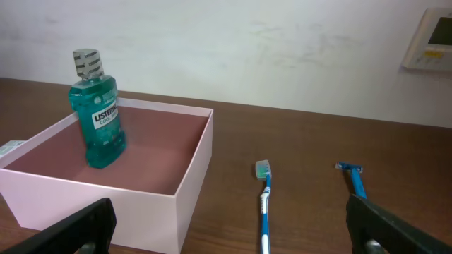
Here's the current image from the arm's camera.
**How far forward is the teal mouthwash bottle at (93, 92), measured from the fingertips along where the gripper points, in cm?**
22.4 centimeters

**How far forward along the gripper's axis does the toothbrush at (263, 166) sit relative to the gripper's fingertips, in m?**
0.241 meters

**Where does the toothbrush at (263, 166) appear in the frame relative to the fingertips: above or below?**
Above

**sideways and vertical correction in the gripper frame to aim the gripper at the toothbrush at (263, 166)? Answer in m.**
0.062 meters to the right / 0.143 meters down

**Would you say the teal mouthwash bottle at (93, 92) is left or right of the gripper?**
Left

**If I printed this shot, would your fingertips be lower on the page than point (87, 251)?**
No

